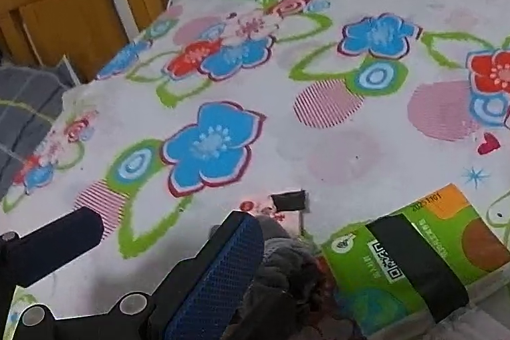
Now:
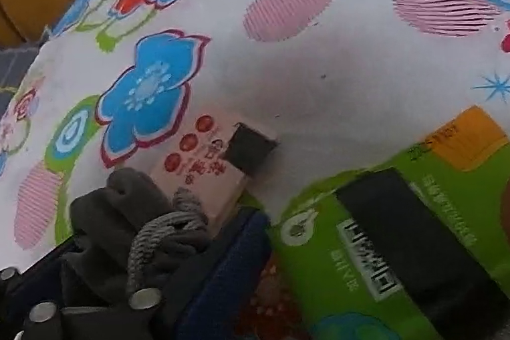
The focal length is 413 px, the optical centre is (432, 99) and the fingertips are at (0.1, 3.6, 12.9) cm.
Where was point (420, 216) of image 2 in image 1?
[416, 240]
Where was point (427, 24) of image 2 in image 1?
[429, 130]
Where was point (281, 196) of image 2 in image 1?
[324, 231]
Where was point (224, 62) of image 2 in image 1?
[280, 136]
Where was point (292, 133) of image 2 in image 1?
[334, 192]
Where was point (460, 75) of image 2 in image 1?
[448, 167]
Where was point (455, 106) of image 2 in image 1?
[440, 183]
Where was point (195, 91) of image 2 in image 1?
[255, 153]
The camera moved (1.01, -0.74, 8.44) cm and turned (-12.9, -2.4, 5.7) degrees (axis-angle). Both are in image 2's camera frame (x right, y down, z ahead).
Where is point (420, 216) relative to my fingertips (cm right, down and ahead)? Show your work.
Match in image 1: (416, 240)
Lens distortion: too large to triangulate
Depth: about 9.7 cm
Right of the camera = (x - centre x) * depth / focal length = (420 - 432) * 9.7 / 413 = -0.3 cm
Down from the camera = (y - centre y) * depth / focal length = (216 - 99) * 9.7 / 413 = 2.7 cm
Offset = (right, down, depth) - fingertips = (-0.3, 2.7, 9.7) - (0.1, 3.6, 12.9) = (-0.4, -0.9, -3.2) cm
Between the fingers? maybe
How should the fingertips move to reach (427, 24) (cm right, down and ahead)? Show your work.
Match in image 1: (429, 130)
Lens distortion: small
Without the rotation = (429, 130) rotated by (12.9, 2.4, -5.7) degrees = (445, 36)
Parallax in x = 445 - 427 = 18 px
Pixels from centre = 445 - 432 = 13 px
Depth = (focal length * move right - pixels from centre * move ahead) / parallax = (413 * 1.01 - 13 * 8.44) / 18 = (417.13 - 109.72) / 18 = 307.41 / 18 = 17.1 cm
Right of the camera = (x - centre x) * depth / focal length = (427 - 432) * 17.1 / 413 = -0.2 cm
Down from the camera = (y - centre y) * depth / focal length = (24 - 99) * 17.1 / 413 = -3.1 cm
Offset = (right, down, depth) - fingertips = (-0.2, -3.1, 17.1) - (0.1, 3.6, 12.9) = (-0.3, -6.7, 4.2) cm
Between the fingers? no
